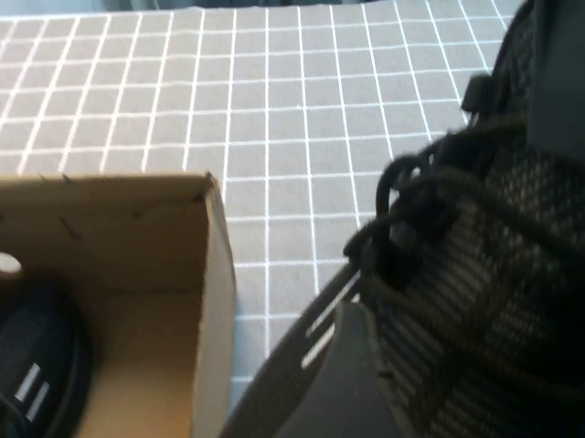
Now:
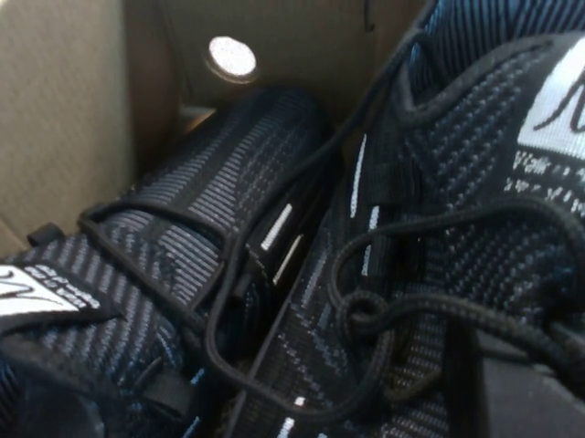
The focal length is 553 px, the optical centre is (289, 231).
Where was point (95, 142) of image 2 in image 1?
out of view
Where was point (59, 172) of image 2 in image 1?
out of view
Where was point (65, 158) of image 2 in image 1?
out of view
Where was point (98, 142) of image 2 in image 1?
out of view
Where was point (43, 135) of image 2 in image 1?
out of view
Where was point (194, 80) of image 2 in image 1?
out of view
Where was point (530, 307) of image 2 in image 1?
on the gripper
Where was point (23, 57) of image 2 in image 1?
out of view
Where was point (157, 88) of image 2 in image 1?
out of view
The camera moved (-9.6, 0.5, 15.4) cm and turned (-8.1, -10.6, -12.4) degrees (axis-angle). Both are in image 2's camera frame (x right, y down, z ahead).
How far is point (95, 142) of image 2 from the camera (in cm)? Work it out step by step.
In image 1: out of view, so can't triangulate
Depth by eye ~ 23.6 cm
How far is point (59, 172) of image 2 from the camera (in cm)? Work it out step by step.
In image 1: out of view, so can't triangulate
Depth by eye ~ 21.9 cm
